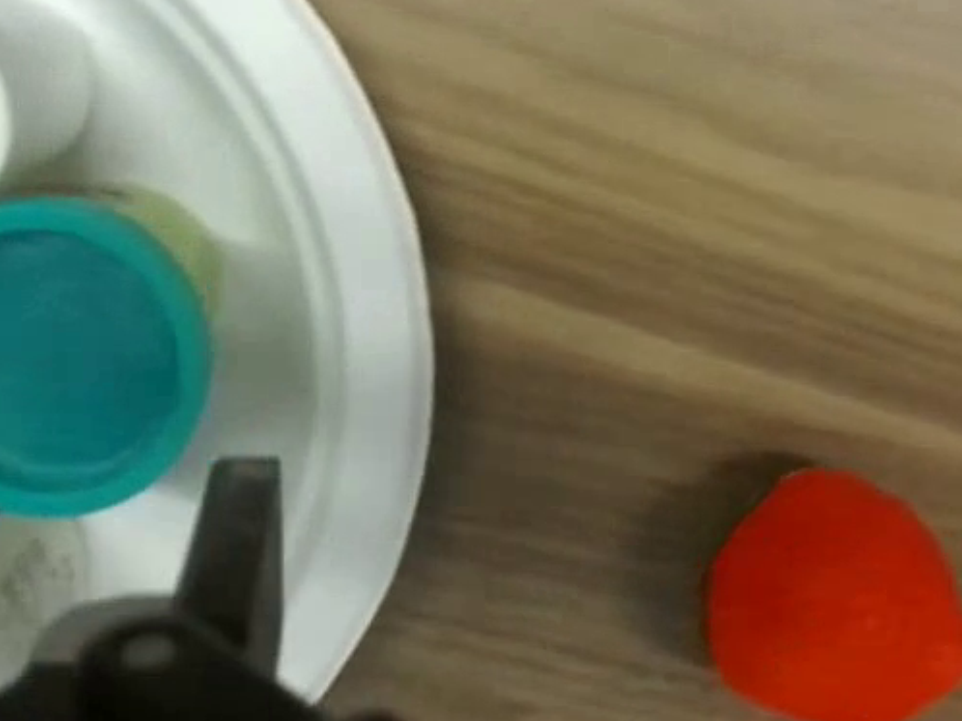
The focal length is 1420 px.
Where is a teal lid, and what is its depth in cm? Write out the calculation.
Position in the image: (45, 356)
Edges: (46, 198), (46, 515)
Size in the image = 515 - 198 = 317 px
Real size ≈ 5.0 cm
Depth = focal length · real size / size in the image = 1420 · 5.0 / 317 = 22.4 cm
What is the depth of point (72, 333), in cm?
22.2
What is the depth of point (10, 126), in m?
0.210
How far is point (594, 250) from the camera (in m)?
0.266
